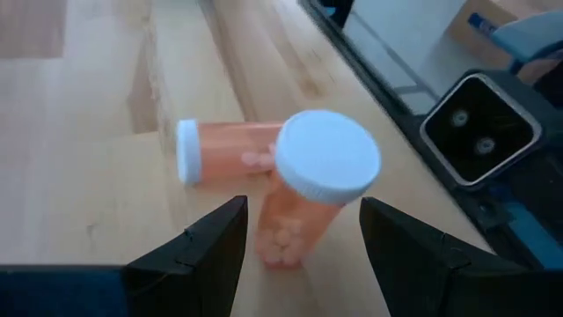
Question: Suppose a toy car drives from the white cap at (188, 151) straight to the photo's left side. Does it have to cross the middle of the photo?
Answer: no

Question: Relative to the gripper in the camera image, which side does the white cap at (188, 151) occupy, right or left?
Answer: left

